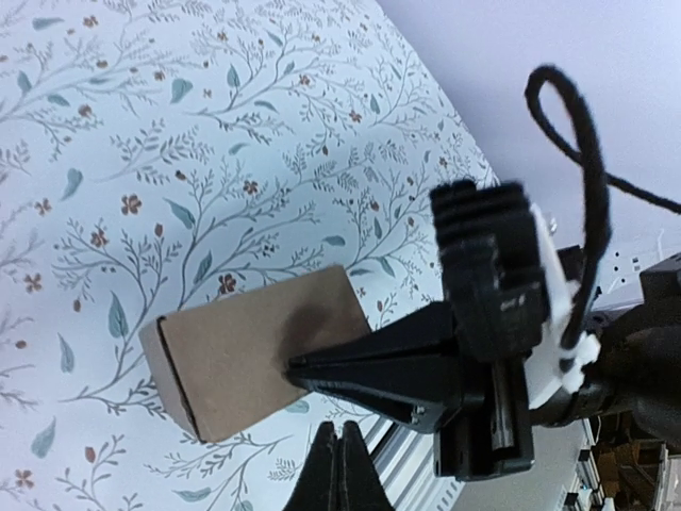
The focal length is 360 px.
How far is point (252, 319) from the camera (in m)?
0.168
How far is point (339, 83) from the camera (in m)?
0.418
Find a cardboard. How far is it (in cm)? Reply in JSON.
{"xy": [218, 356], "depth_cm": 15.2}
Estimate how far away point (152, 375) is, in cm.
20.9
